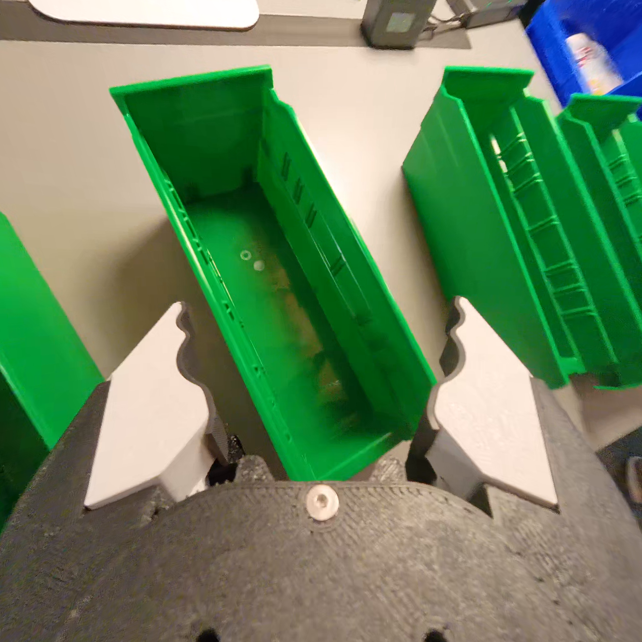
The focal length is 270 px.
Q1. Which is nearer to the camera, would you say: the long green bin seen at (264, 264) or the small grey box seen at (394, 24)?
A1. the long green bin

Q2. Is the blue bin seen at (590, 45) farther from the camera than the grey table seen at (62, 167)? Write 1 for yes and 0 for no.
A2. 1

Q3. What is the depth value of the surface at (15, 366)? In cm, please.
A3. 12.6 centimeters

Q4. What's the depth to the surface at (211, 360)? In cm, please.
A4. 24.1 centimeters

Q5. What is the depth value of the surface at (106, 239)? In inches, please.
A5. 9.5 inches

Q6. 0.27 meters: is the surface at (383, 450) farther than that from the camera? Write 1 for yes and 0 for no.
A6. 0

